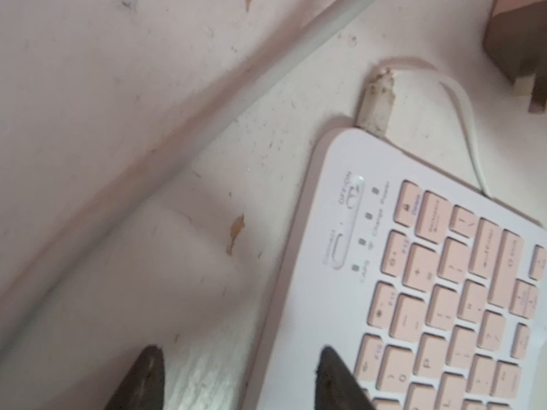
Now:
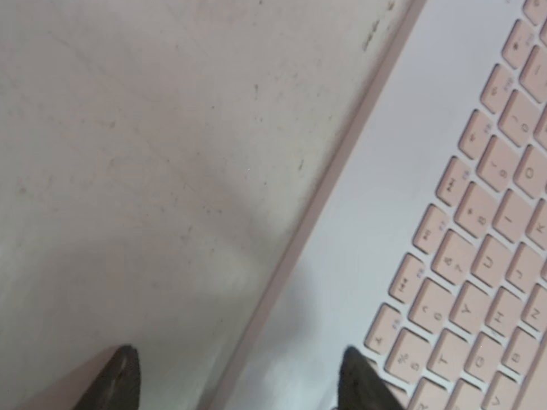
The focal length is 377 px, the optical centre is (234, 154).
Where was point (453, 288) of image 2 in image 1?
out of view
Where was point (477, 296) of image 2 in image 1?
out of view
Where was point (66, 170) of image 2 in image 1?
out of view
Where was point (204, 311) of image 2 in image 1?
out of view
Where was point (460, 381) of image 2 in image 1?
out of view
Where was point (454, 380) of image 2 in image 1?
out of view
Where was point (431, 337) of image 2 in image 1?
out of view
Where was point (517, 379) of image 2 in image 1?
out of view
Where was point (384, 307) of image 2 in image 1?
out of view
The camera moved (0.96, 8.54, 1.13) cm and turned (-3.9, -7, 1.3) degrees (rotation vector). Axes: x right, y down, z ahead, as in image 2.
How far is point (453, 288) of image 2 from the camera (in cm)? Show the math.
Match in image 1: out of view, so can't triangulate
Estimated depth ~ 12.8 cm
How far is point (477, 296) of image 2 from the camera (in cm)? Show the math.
Match in image 1: out of view, so can't triangulate
Estimated depth ~ 13.2 cm
